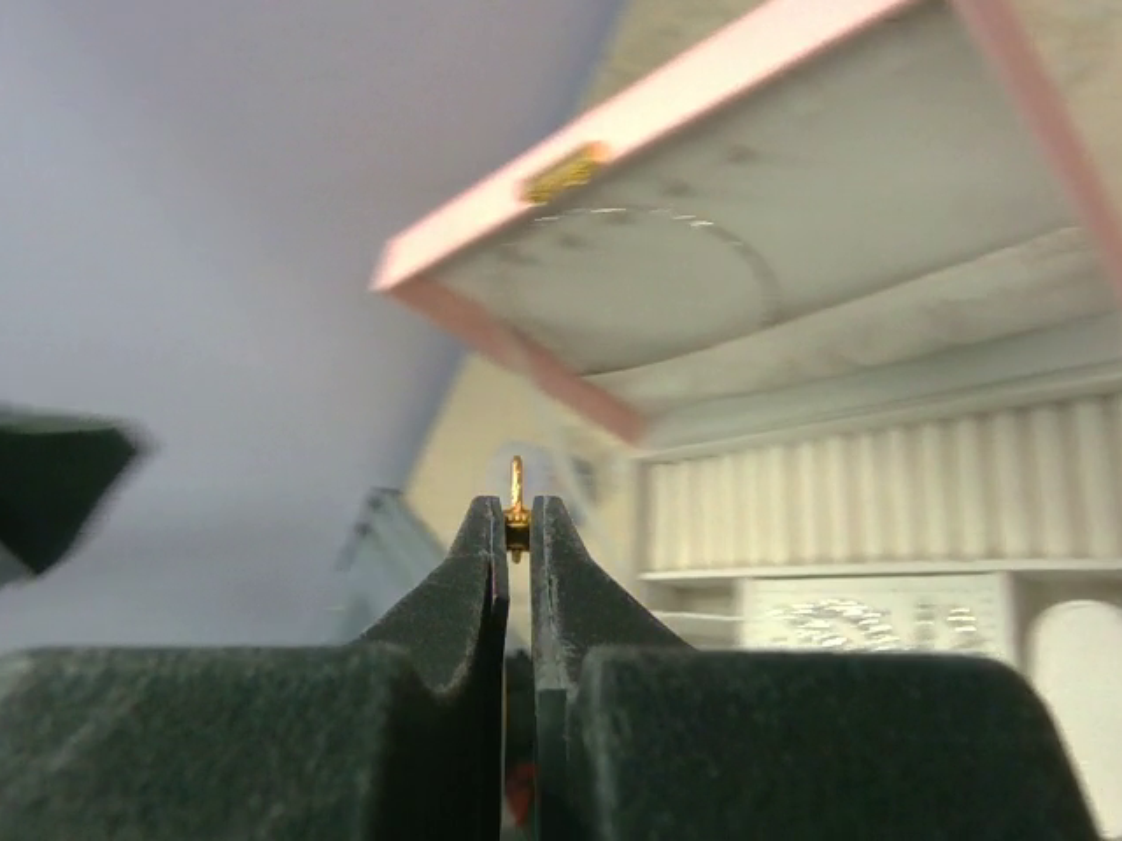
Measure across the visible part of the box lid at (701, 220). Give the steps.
True size: about 24.2 cm
Edges: (377, 275), (1081, 157)
Size in pixels = sqrt((1081 - 377)^2 + (275 - 157)^2) = 714 px
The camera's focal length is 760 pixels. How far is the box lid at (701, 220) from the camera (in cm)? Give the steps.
Distance = focal length * true size / size in pixels = 760 * 24.2 / 714 = 25.8 cm
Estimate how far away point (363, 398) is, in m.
0.697
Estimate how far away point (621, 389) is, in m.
0.383
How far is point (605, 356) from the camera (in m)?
0.366
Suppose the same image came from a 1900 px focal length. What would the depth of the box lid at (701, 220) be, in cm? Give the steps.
Distance = focal length * true size / size in pixels = 1900 * 24.2 / 714 = 64.4 cm
